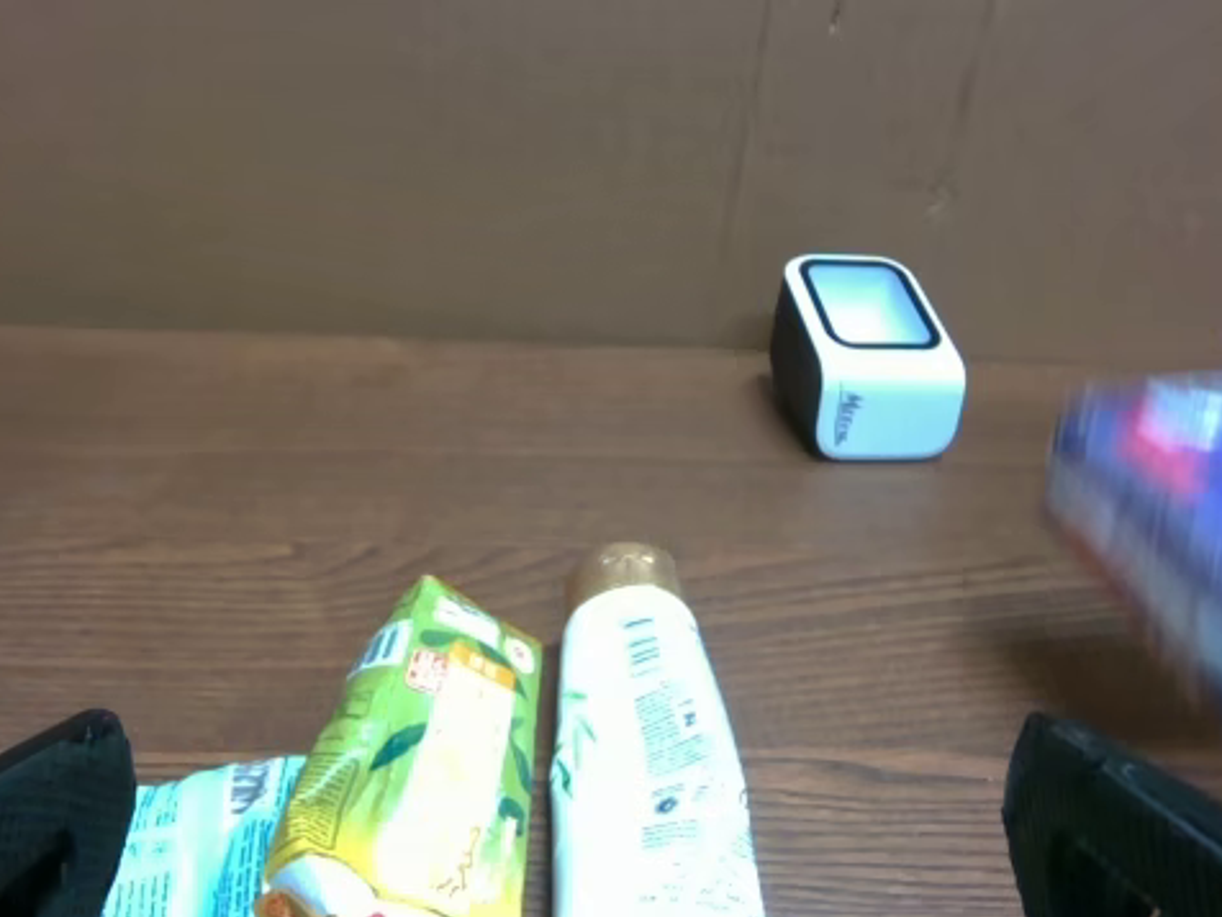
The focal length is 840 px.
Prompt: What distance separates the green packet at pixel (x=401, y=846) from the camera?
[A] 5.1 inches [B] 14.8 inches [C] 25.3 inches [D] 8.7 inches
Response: D

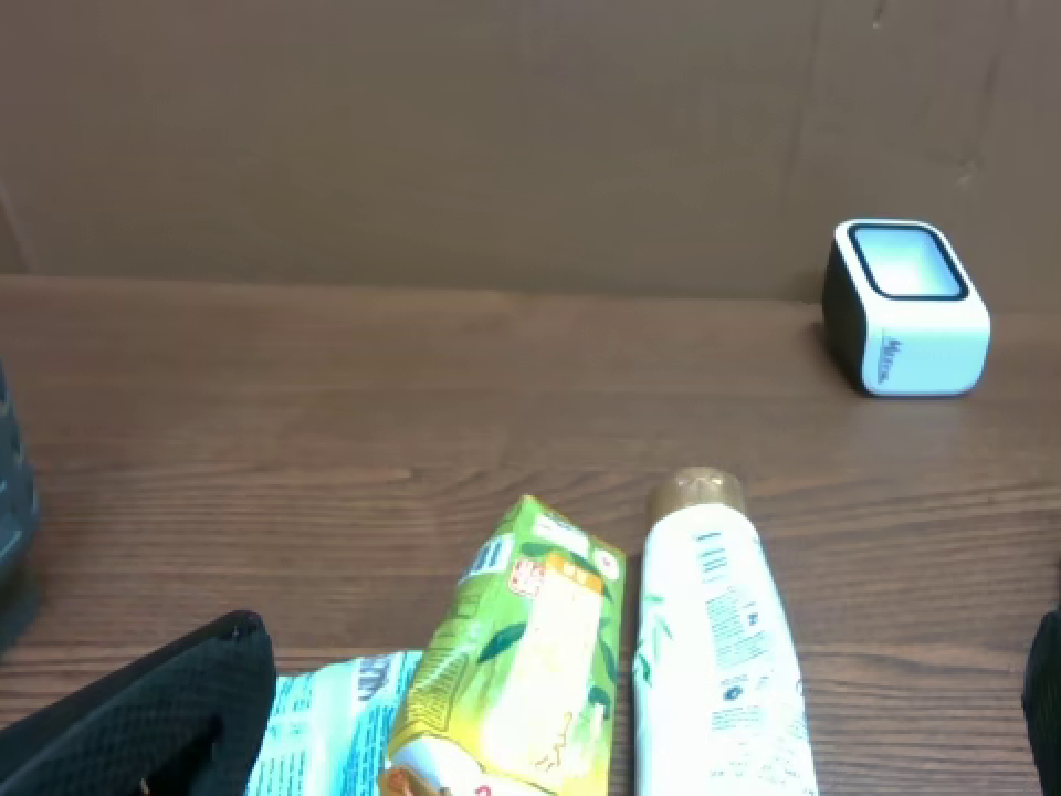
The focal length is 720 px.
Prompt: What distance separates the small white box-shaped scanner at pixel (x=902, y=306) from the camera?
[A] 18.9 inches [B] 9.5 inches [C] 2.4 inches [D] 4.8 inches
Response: A

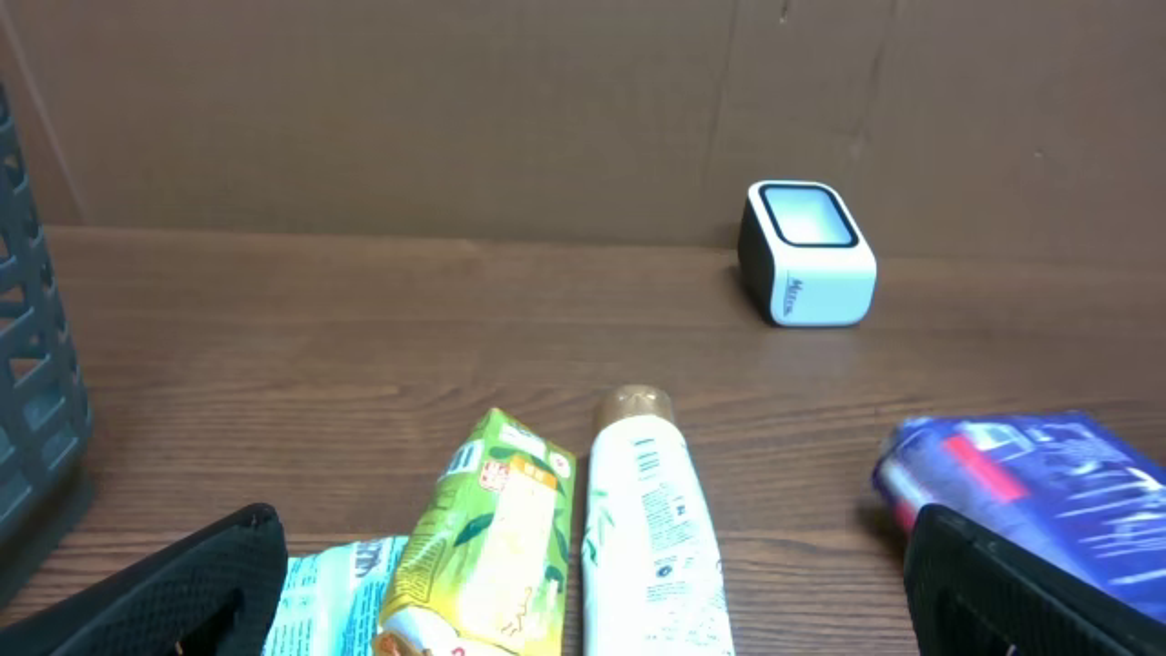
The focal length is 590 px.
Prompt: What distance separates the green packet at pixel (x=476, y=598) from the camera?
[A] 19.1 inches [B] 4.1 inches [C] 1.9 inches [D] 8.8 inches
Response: D

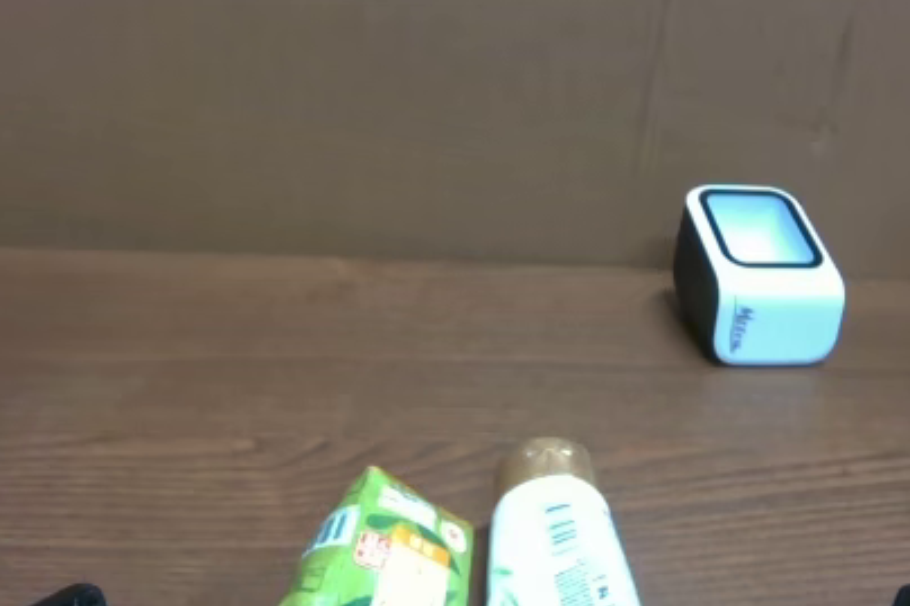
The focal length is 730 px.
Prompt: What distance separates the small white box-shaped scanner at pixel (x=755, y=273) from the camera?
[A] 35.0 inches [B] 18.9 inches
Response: B

